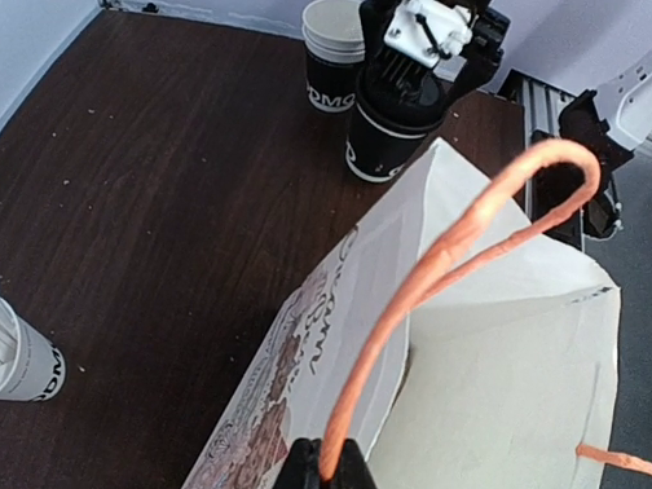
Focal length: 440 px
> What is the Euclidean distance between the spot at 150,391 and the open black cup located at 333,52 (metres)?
That's roughly 0.385 m.
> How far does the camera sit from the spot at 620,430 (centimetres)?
I'd say 38.4 cm.
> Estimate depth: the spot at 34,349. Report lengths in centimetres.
The depth is 29.6 cm.
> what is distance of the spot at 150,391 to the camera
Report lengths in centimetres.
36.9 cm or so.
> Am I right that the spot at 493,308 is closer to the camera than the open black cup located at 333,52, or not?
Yes.
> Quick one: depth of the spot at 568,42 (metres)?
Depth: 0.524 m.
